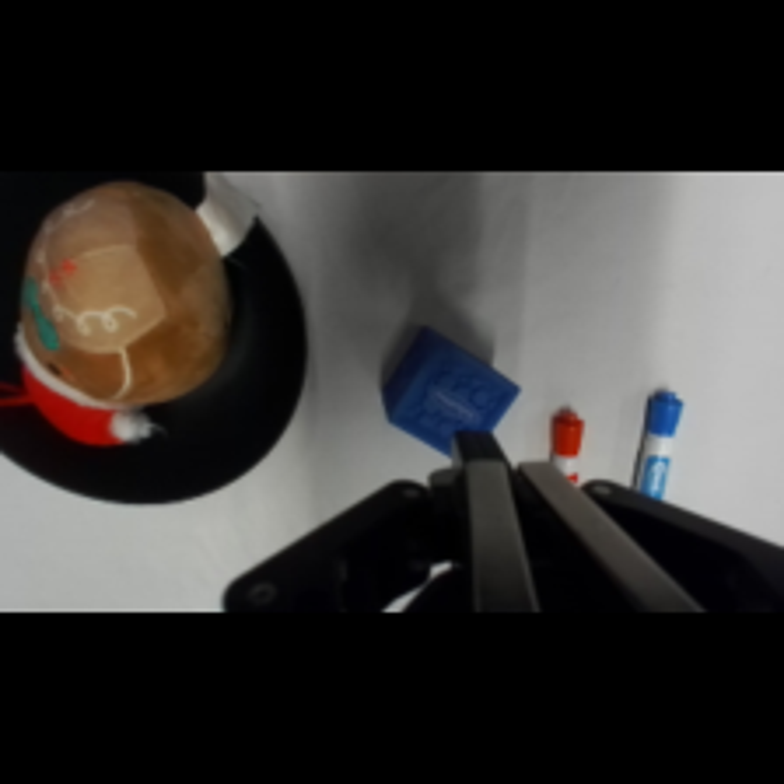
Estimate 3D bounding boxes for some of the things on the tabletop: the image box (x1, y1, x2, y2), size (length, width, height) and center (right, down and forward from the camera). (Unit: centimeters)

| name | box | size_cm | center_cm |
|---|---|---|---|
| blue box | [385, 329, 522, 455] | [6.2, 5.5, 5.2] | [3.1, -0.1, 26.3] |

